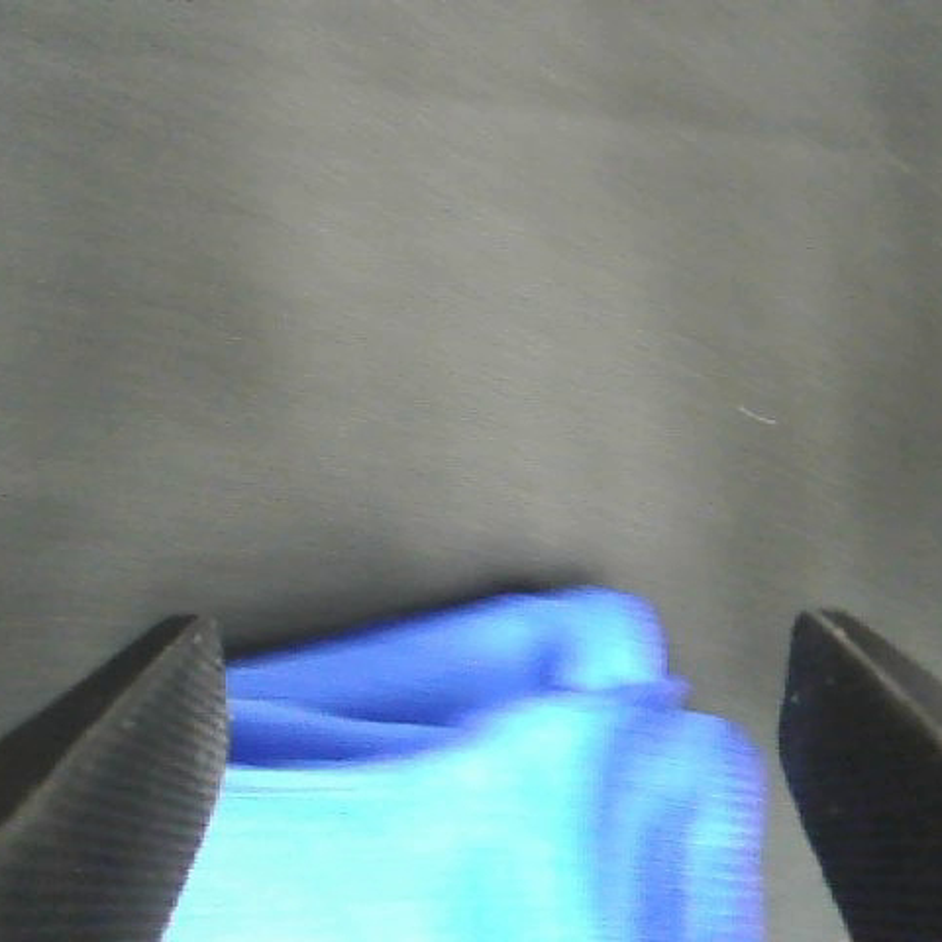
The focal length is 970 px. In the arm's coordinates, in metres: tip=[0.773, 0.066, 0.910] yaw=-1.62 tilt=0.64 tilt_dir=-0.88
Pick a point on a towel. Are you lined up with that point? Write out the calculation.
Towel: pixel (489, 770)
Spot straight below the gripper: (190, 562)
Offset right in the picture ≈ 0.077 m
Offset up in the picture ≈ -0.058 m
Picture right, in the arm's axes = (cos(yaw), sin(yaw)) = (cos(-1.62), sin(-1.62)) = (-0.049, -0.999)
Picture up, in the arm's axes = (-sin(yaw), cos(yaw)) = (0.999, -0.049)
Move = offset right · picture right + offset up · picture up = 0.077 · (-0.049, -0.999) + (-0.058) · (0.999, -0.049) = (-0.062, -0.074) m
Goal = tip + move = (0.773, 0.066) + (-0.062, -0.074) = (0.711, -0.008) m
Distance to move = √((-0.062)² + (-0.074)²) = 0.097 m
Lined up (within 0.02 m)? 0.097 ≥ 0.02, so no
